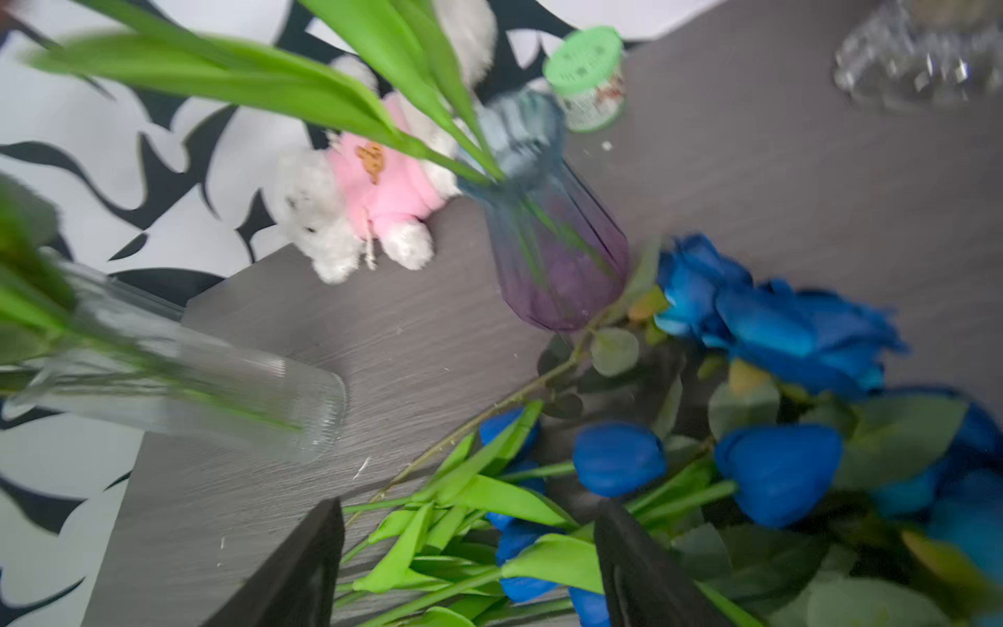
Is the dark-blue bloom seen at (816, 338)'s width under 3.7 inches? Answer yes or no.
yes
